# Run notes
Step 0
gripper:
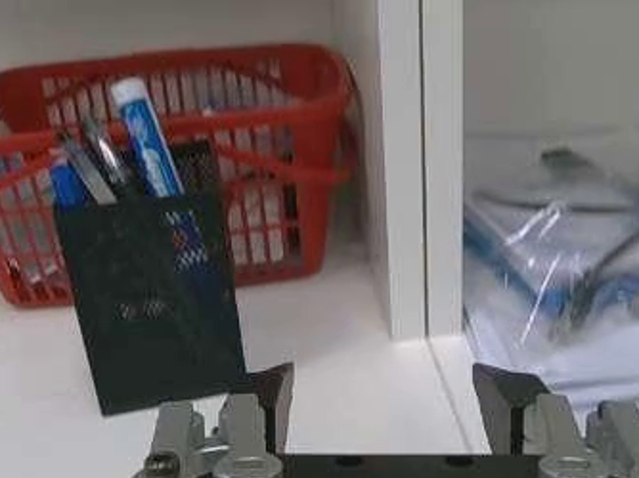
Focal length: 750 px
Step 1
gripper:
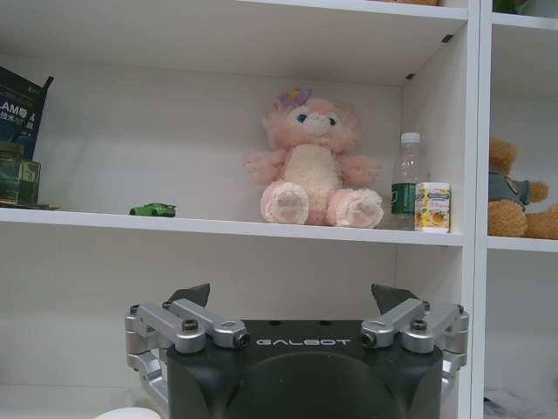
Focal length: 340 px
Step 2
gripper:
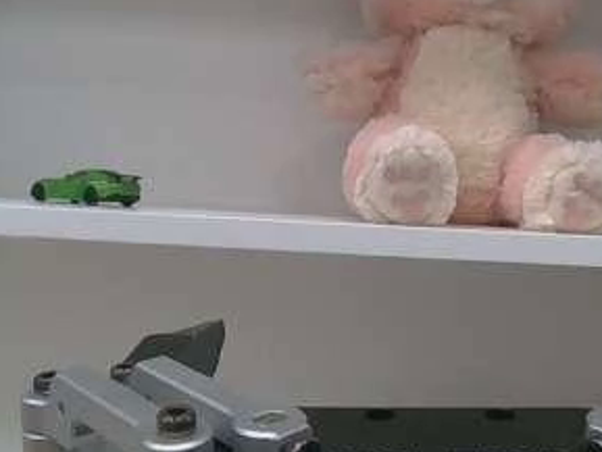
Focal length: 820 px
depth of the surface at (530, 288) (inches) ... 28.4
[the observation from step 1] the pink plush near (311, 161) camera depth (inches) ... 23.7
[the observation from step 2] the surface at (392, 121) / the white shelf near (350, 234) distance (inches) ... 4.0
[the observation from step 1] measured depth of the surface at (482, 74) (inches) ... 20.4
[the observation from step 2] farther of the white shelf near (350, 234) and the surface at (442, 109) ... surface at (442, 109)
